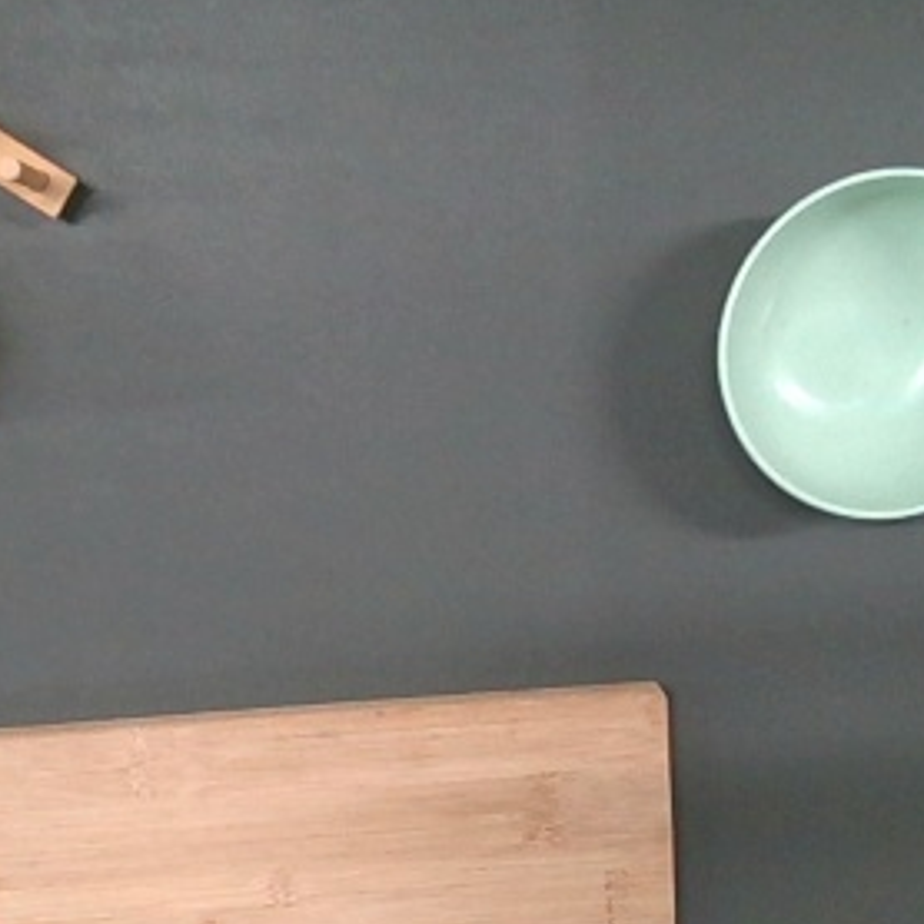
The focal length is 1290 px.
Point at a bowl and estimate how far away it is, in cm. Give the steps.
Position in the image: (892, 334)
Edge pixels: (890, 171), (890, 516)
Span in pixels = 516 - 171 = 345 px
Actual span ≈ 13.6 cm
Depth = focal length · actual span / span in pixels = 1290 · 13.6 / 345 = 50.9 cm
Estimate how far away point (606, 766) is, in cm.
58.2
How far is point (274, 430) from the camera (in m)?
0.565
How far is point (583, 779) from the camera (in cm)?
58.4
